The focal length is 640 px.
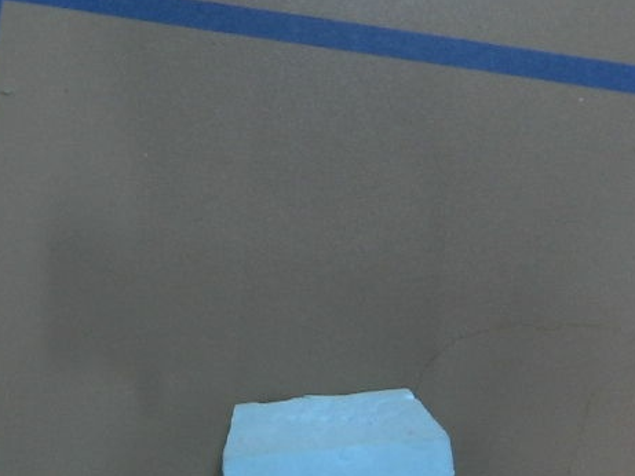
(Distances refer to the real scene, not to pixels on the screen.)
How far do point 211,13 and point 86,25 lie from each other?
4.5 centimetres

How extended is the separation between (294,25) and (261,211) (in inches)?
2.65

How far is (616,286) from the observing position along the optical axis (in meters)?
0.235

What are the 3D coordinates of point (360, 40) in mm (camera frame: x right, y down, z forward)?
(15, -70, 229)

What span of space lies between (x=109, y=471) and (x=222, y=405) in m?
0.047

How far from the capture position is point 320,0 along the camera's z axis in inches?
8.99

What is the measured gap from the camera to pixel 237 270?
0.225 metres

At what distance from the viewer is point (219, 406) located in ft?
0.734

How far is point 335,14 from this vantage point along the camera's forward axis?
0.229 meters

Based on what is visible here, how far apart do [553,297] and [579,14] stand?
0.333 ft

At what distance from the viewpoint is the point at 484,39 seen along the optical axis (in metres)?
0.232

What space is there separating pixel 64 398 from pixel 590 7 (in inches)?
9.20

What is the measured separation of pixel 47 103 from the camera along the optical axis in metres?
0.221

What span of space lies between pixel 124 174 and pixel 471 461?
0.161 m

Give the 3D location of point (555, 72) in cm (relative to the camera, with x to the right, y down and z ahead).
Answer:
(8.4, -5.9, 23.4)

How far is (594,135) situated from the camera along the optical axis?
23.5 centimetres

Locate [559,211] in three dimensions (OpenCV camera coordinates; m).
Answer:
(0.086, -0.009, 0.234)

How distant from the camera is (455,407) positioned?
23.0 cm
